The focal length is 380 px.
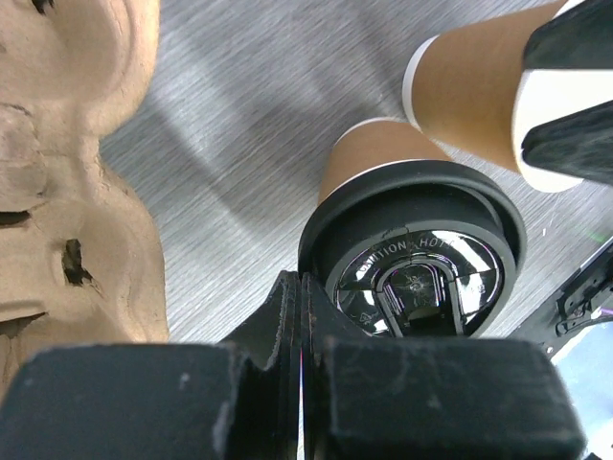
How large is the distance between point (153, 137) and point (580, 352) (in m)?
0.589

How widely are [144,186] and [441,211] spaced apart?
0.464 ft

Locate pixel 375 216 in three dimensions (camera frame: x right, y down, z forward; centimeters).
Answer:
(2.3, -0.5, 12.5)

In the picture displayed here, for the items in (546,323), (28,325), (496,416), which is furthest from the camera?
(546,323)

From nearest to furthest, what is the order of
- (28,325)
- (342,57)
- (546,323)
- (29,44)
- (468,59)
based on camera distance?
(29,44) < (28,325) < (468,59) < (342,57) < (546,323)

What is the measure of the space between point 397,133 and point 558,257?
0.318m

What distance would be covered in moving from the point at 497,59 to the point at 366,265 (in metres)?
0.112

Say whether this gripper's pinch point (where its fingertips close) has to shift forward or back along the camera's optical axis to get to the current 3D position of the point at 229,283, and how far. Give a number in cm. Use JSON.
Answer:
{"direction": "forward", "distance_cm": 7.9}

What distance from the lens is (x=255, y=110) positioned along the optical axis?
197 millimetres

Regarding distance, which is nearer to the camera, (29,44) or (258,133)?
(29,44)

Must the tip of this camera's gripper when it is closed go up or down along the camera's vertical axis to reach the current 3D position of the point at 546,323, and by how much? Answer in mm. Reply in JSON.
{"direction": "down", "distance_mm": 87}

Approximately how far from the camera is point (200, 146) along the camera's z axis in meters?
0.191

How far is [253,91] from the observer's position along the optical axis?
0.193m

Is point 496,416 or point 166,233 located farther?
point 166,233

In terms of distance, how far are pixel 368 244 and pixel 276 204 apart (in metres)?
0.108

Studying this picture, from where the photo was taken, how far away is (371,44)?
0.695ft

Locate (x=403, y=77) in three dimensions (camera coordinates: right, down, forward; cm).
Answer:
(5.9, -9.5, 22.9)

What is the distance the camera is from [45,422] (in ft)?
0.098

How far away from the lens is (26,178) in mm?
100

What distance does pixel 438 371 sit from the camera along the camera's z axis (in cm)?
3.3

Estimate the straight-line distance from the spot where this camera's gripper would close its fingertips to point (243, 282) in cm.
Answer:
9.1

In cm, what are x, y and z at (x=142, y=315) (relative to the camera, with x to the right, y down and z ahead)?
(-6.0, 3.1, 13.6)

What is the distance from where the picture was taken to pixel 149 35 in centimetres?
10.5

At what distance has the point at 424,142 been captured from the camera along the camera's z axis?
6.43 inches

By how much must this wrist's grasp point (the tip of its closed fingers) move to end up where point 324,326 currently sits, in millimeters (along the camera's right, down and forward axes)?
(7, 4, -60)

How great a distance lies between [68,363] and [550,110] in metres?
0.188

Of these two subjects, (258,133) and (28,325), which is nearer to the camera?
(28,325)
